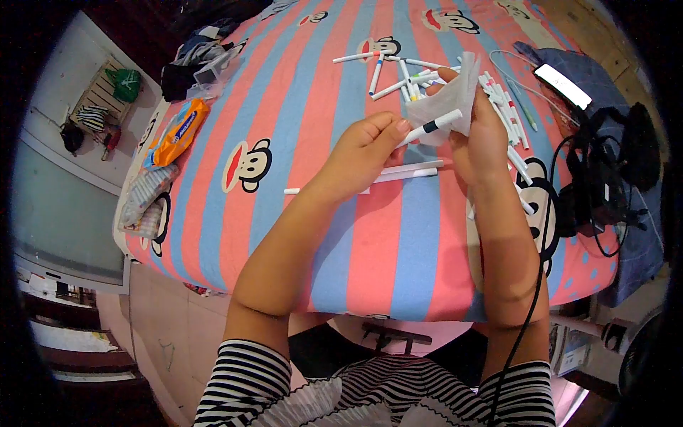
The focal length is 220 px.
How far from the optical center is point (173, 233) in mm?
369

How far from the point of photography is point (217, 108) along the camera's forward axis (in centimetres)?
44.5

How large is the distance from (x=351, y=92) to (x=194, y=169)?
366mm

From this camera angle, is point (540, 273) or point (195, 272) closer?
point (540, 273)

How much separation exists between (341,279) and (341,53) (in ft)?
1.563

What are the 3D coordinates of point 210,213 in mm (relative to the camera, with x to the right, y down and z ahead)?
(-242, 2, 348)

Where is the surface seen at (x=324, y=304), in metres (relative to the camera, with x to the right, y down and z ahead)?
(-0.029, 0.138, 0.309)

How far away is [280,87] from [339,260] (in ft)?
1.257

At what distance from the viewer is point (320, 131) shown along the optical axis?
35.6cm

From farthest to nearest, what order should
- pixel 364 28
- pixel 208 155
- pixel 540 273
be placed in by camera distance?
1. pixel 364 28
2. pixel 208 155
3. pixel 540 273

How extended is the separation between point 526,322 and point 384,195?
25.1 centimetres

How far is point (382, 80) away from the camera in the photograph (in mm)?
358

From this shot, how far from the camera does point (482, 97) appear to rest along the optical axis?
16.2cm

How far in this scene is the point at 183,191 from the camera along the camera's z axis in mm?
381

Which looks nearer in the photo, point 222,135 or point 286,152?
point 286,152

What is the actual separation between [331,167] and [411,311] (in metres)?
0.220

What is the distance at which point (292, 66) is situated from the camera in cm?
43.0

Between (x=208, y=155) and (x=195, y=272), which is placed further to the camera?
(x=208, y=155)

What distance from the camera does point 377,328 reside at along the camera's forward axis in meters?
0.775

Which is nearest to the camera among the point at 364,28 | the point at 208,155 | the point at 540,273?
the point at 540,273

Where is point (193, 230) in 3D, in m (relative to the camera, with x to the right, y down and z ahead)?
(-0.292, 0.033, 0.353)

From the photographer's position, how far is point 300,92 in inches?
15.58

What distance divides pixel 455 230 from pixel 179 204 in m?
0.519
